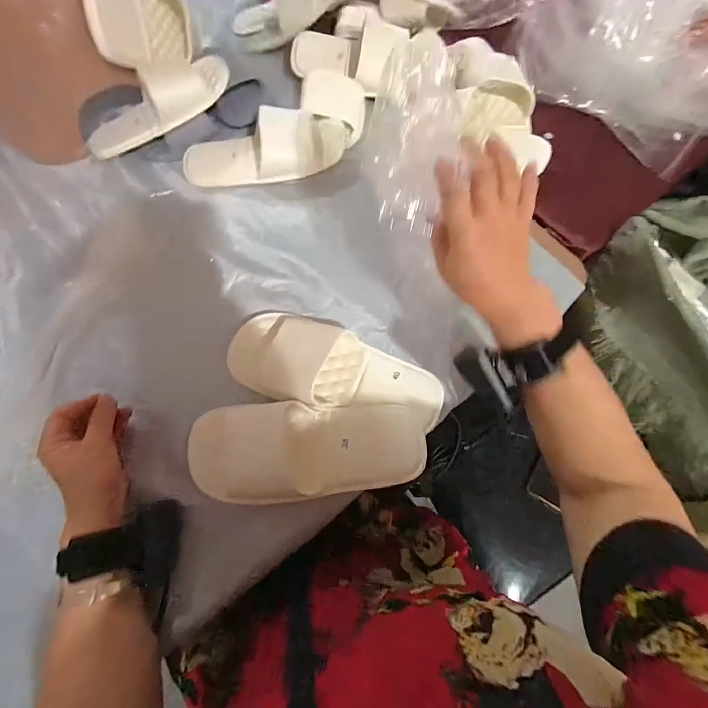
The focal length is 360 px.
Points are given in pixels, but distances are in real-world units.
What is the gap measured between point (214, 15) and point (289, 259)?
0.550 m

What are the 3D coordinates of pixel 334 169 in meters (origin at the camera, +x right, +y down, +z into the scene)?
(-0.029, -0.277, 0.532)

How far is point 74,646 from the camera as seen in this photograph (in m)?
0.296

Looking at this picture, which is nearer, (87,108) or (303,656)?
(303,656)

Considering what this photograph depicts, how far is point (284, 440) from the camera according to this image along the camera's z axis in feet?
1.285

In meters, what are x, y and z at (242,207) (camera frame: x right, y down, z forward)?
(-0.161, -0.213, 0.516)

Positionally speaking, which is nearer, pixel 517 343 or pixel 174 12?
pixel 517 343

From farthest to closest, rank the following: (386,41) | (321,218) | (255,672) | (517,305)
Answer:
(386,41), (321,218), (255,672), (517,305)

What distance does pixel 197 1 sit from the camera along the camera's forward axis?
2.118 feet

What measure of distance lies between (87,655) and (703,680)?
1.377 feet

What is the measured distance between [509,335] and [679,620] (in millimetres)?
201

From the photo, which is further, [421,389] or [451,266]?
[421,389]

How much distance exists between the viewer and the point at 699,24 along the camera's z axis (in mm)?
629

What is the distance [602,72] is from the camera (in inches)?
22.24

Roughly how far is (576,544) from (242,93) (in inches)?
29.02

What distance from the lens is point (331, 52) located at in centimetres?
60.6

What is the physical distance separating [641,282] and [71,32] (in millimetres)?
851

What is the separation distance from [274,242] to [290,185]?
95mm

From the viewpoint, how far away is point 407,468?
38.7 centimetres

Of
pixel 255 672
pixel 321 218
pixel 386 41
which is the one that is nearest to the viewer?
pixel 255 672

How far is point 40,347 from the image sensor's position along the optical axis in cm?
43.4

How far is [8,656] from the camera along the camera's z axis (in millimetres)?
342

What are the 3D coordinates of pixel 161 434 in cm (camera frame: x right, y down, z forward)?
(-22.2, 9.3, 41.1)
